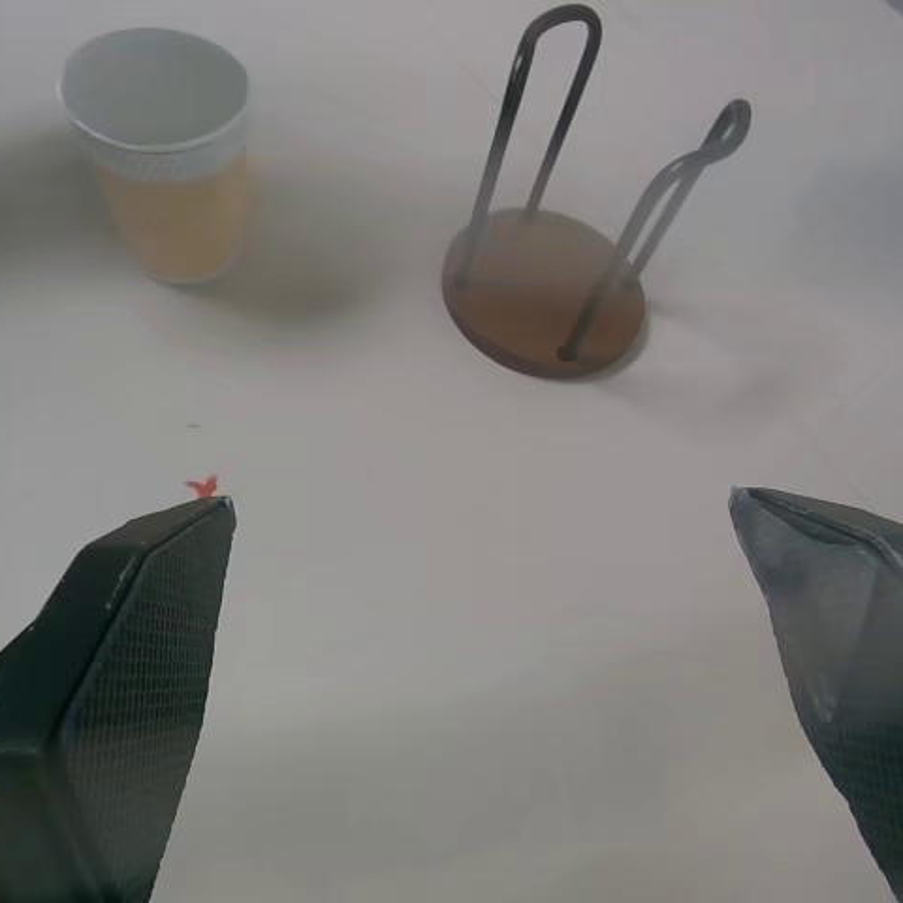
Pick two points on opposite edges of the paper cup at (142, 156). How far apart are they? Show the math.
Real size ≈ 6.0 cm
Edge pixels: (87, 156), (243, 156)
Apparent size = 243 − 87 = 156 px
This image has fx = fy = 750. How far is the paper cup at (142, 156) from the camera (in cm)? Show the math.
Depth = focal length × real size ÷ apparent size = 750 × 6.0 ÷ 156 = 28.8 cm
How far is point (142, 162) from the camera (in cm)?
28.8
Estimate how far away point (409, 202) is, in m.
0.395
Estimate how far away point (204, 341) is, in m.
0.337
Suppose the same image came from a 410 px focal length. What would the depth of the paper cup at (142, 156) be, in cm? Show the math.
Depth = focal length × real size ÷ apparent size = 410 × 6.0 ÷ 156 = 15.8 cm
